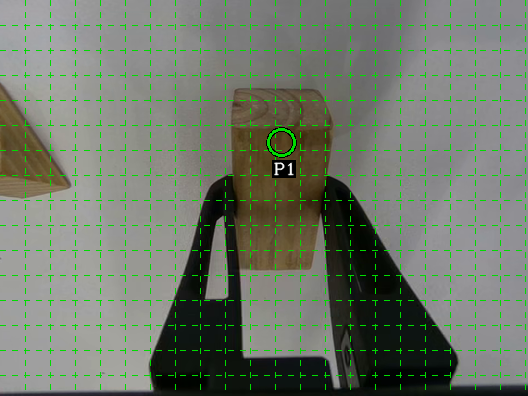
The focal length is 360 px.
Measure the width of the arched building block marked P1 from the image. Measured across, the arched building block marked P1 comes to 2.8 cm.
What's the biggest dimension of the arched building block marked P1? In the real world, the longest dimension of the arched building block marked P1 is about 6.4 cm.
